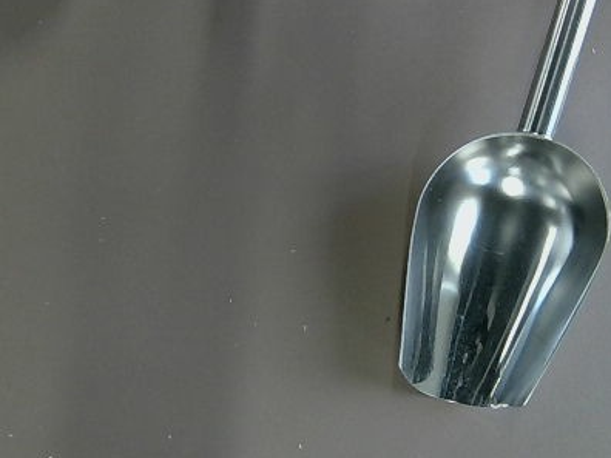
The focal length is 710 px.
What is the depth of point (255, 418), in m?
0.386
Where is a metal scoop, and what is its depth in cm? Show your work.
Pixel: (513, 216)
Edge pixels: (459, 151), (608, 213)
Size in pixels = sqrt((608 - 459)**2 + (213 - 151)**2) = 161 px
Physical size ~ 8.0 cm
Distance from the camera = focal length * physical size / size in pixels = 710 * 8.0 / 161 = 35.3 cm
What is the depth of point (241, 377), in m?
0.387
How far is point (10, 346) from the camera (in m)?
0.385
